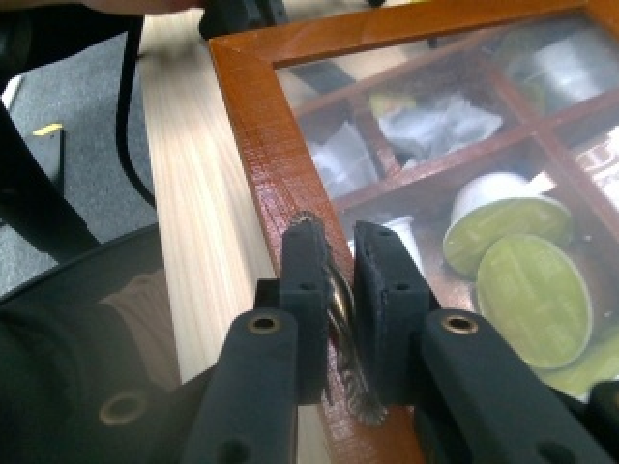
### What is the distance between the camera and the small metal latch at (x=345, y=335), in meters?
0.108

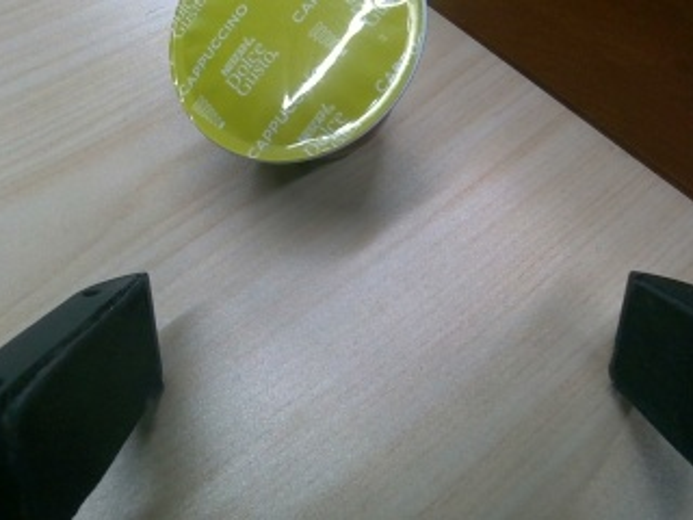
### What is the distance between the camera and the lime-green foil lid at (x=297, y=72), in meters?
0.091

